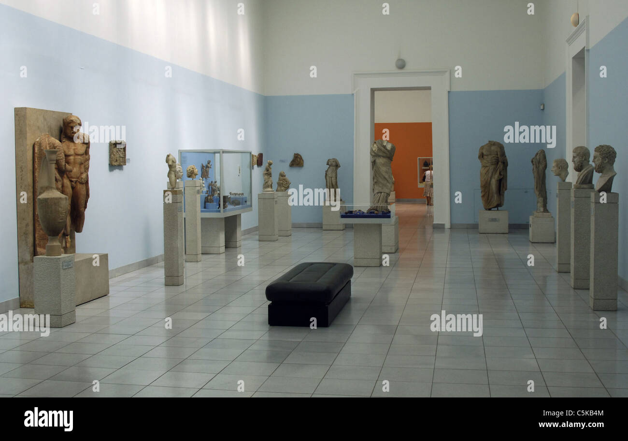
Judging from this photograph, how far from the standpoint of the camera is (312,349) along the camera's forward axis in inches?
240

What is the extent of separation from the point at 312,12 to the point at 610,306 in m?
14.3

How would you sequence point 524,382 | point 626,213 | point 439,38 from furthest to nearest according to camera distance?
point 439,38, point 626,213, point 524,382

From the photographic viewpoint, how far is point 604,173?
8000mm

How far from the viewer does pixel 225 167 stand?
520 inches

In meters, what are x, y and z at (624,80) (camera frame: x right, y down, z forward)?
(4.35, -1.95, 8.71)

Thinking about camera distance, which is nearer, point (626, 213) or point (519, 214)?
point (626, 213)

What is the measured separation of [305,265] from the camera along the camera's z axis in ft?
27.5

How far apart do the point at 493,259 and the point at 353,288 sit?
3.97 metres

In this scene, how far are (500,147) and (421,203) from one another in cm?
1279

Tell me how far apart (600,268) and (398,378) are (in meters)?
3.72

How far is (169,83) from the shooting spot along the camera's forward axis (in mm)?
12641

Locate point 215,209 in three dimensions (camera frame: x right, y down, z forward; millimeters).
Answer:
(-2055, -237, 13016)

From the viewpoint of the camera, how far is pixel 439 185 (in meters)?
18.7

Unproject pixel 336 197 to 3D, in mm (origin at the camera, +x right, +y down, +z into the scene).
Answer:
(692, -692, 18781)

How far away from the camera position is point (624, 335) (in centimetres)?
646

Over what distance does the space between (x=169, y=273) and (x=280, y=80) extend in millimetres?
11262

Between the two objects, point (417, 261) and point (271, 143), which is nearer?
point (417, 261)

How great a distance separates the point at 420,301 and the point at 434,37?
12.2m

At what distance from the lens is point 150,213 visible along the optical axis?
38.9 ft

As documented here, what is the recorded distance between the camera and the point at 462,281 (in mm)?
9773

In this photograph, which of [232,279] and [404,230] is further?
[404,230]

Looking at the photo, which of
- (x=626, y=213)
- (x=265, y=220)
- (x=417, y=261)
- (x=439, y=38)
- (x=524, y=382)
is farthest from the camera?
(x=439, y=38)
